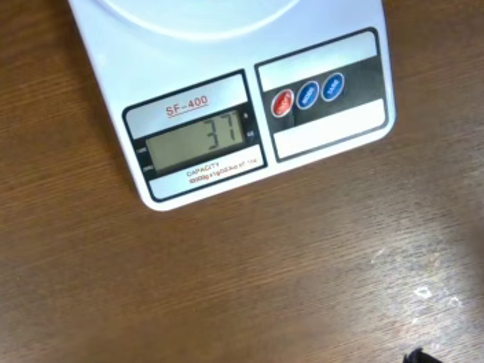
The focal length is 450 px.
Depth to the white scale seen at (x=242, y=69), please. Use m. 0.233
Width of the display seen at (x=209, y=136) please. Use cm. 1.9
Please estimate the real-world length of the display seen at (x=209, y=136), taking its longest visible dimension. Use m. 0.051
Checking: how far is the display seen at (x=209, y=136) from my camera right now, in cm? 24.4
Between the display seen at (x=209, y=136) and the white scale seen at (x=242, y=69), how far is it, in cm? 3.9
